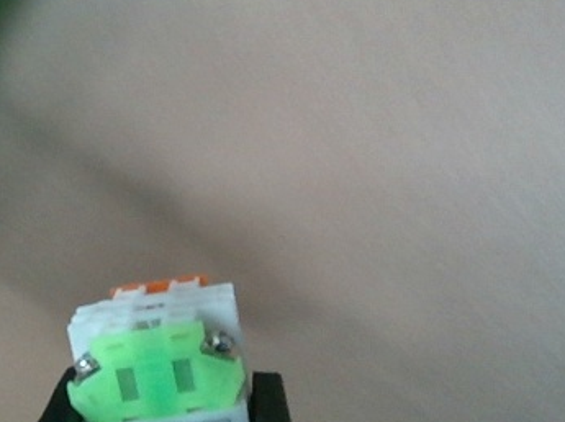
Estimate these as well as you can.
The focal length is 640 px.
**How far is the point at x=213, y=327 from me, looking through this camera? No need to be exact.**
133 millimeters.

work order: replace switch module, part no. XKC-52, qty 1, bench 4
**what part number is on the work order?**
XKC-52

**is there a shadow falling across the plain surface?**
yes, there is

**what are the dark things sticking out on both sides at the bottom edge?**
they look like the fingers of the gripper.

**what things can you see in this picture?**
a small green and white plastic part with an orange bit and metal screws, dark gripper fingers on either side of it, and a plain greyish-brown surface.

